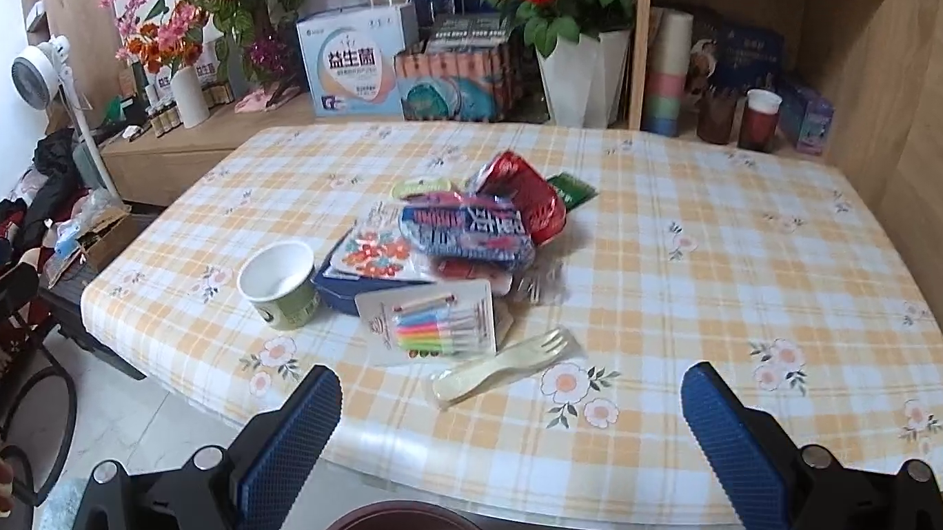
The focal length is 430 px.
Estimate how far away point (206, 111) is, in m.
1.063
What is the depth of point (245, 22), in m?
0.885
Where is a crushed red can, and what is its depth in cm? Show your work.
Position in the image: (510, 178)
Endpoints: (486, 165), (562, 229)
Apparent span = √((562 - 486)² + (229 - 165)²) = 99 px
Actual span ≈ 9.7 cm
Depth = focal length · actual span / apparent span = 430 · 9.7 / 99 = 42.1 cm
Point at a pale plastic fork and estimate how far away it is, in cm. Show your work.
Position in the image: (529, 355)
Endpoints: (431, 394), (574, 339)
Apparent span = √((574 - 431)² + (394 - 339)²) = 153 px
Actual span ≈ 12.5 cm
Depth = focal length · actual span / apparent span = 430 · 12.5 / 153 = 35.1 cm
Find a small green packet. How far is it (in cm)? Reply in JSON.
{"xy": [575, 190], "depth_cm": 52.8}
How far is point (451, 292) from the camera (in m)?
0.341
